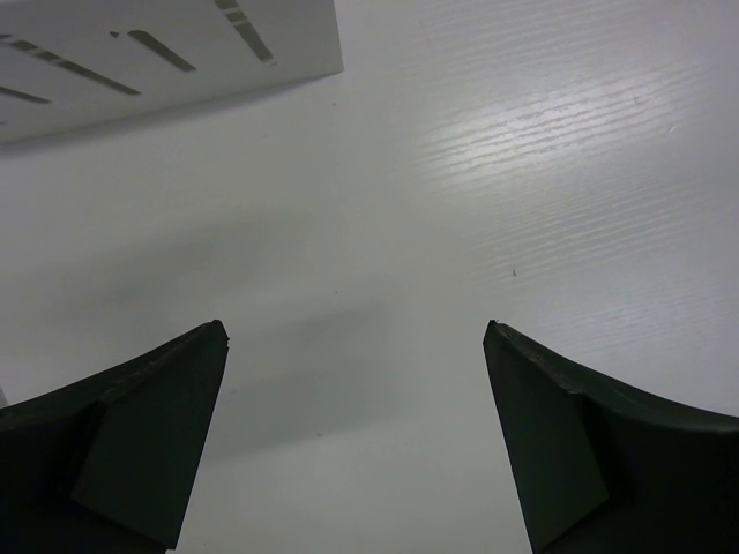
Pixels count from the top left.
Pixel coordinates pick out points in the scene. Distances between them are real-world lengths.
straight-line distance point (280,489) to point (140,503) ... 19 cm
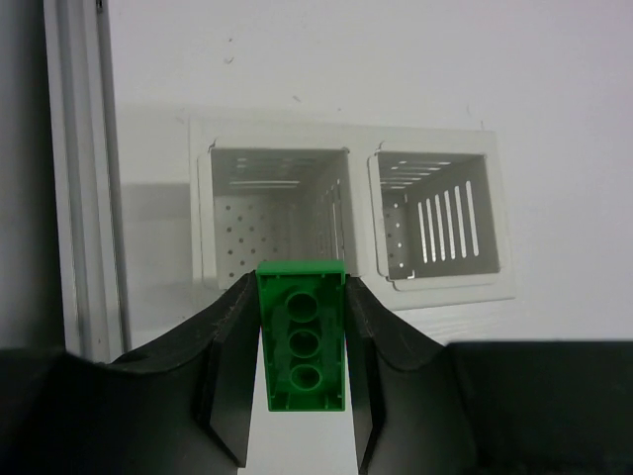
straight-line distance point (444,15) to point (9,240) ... 47 cm
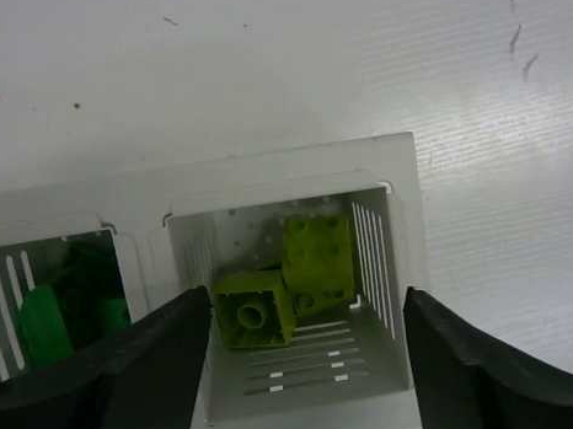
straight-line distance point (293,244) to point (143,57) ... 14 cm
